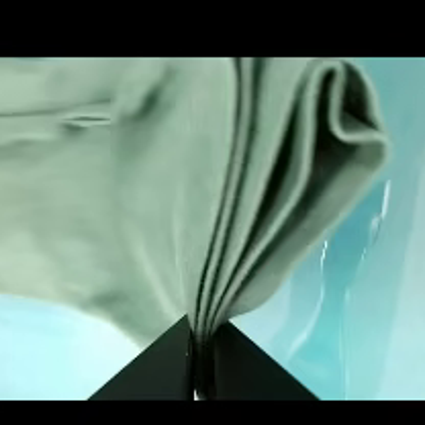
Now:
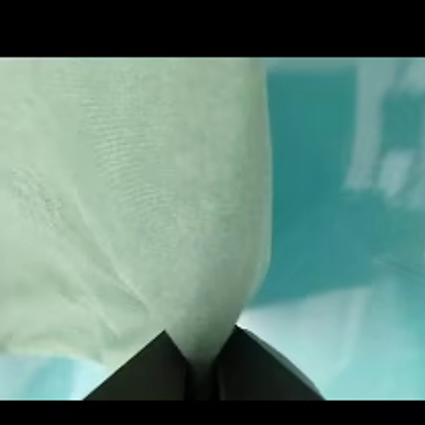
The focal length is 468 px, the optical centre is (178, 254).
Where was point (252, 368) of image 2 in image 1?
on the gripper
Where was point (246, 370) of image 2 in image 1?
on the gripper
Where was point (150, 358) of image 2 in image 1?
on the gripper
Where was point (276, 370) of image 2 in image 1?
on the gripper
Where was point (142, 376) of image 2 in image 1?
on the gripper
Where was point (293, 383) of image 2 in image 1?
on the gripper
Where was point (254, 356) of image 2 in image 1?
on the gripper
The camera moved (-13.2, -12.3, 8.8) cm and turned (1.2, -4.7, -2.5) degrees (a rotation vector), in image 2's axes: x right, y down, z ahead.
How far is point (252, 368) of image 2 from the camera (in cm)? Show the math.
Same point in image 1: it moves with the camera, so can't triangulate
Depth by eye ≈ 12.0 cm
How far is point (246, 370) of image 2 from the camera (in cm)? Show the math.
Same point in image 1: it moves with the camera, so can't triangulate
Depth by eye ≈ 11.9 cm
